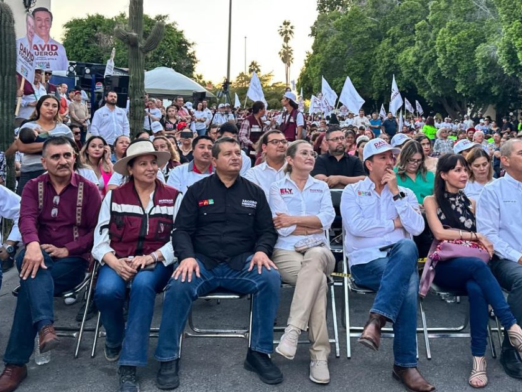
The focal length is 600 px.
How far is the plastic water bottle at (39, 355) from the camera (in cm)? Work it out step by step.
Endpoints: (38, 335), (36, 364)
Physical size ~ 21.5 cm
Size in the image = sqrt((38 - 36)**2 + (364 - 335)**2) = 29 px
Depth = focal length * physical size / size in the image = 600 * 21.5 / 29 = 444.8 cm
